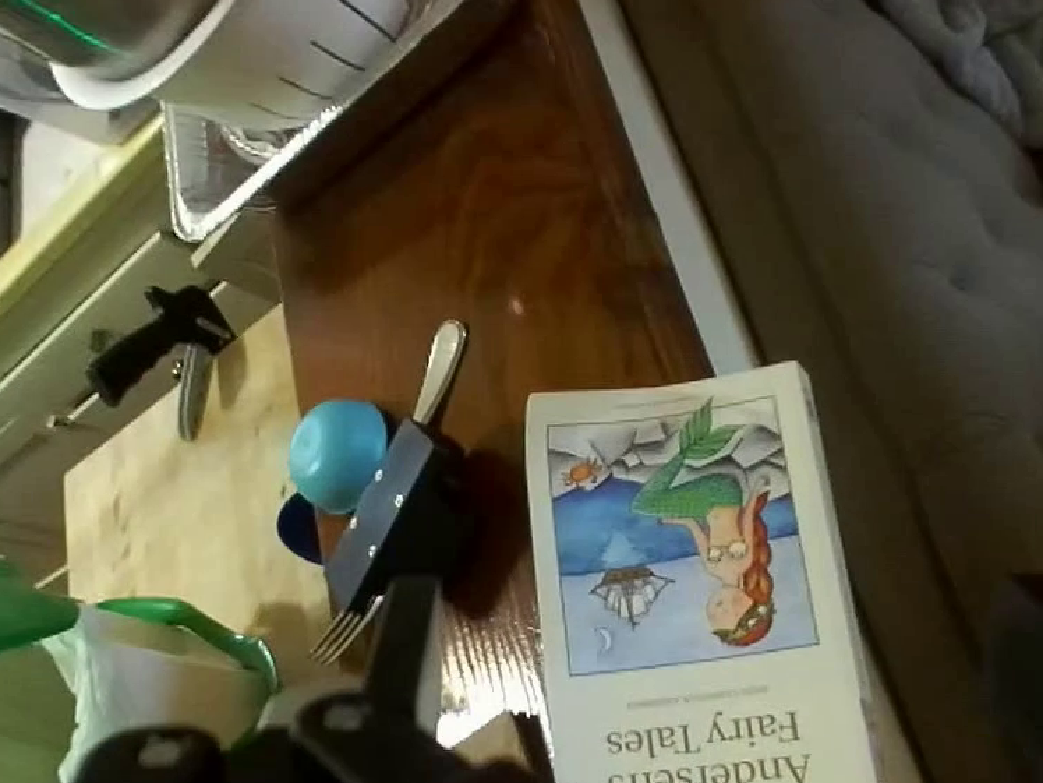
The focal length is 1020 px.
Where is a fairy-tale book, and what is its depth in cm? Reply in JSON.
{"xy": [696, 564], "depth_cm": 44.5}
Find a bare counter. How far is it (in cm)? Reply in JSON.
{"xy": [494, 243], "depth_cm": 62.6}
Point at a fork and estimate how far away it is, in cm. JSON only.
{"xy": [437, 374], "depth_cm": 61.9}
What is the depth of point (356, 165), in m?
0.735
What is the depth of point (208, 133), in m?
0.761
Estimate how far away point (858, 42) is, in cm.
107.3
